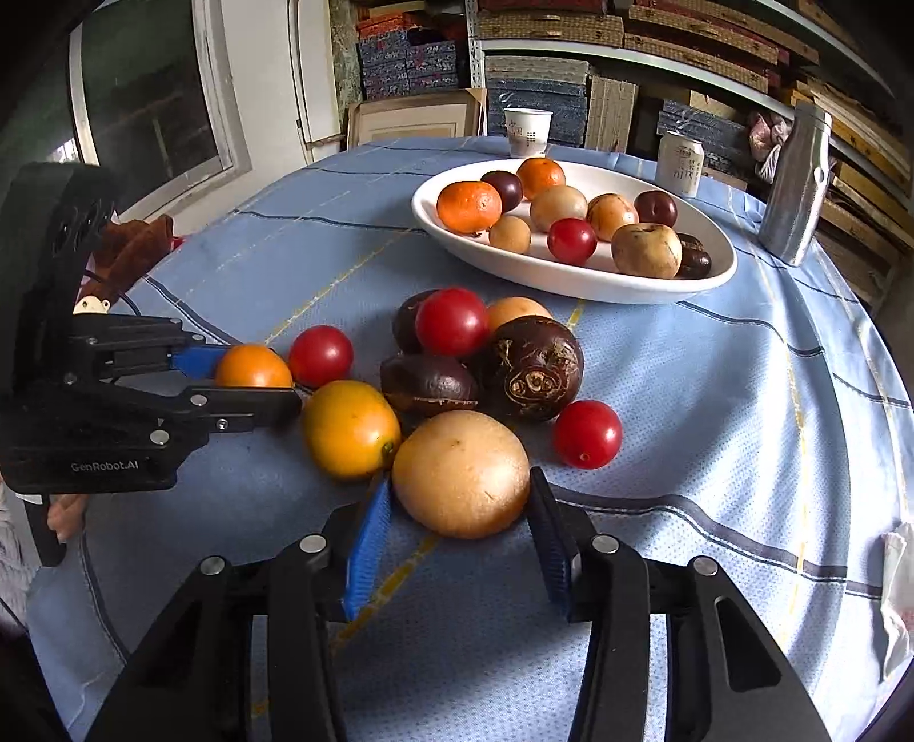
The blue cloth near x=760, y=400 doesn't move. Which direction in the frame, up or down, does the orange fruit near x=468, y=204 have to travel to reach it?
Answer:
Down.
In the wrist camera image, does the blue cloth near x=760, y=400 need to be moved right or left to be at the tan round fruit near x=461, y=472?
Answer:
Left.
Is the tan round fruit near x=461, y=472 too wide to be grasped by fingers that can open only to 0.8 in? Return a boolean.
Answer:
True
Given the orange fruit near x=468, y=204, is the blue cloth near x=760, y=400 left or right of it in the image?
Answer:
Right.
To reach where the blue cloth near x=760, y=400 sits, must the orange fruit near x=468, y=204 move closer to the camera or farther from the camera?
Answer:
Closer.
to bring the orange fruit near x=468, y=204 to the tan round fruit near x=461, y=472, closer to camera or farther from camera?
Answer:
Closer.
If the robot picked up the tan round fruit near x=461, y=472 and carried it over to the orange fruit near x=468, y=204, would it move up or down in the image?
Answer:
Up.
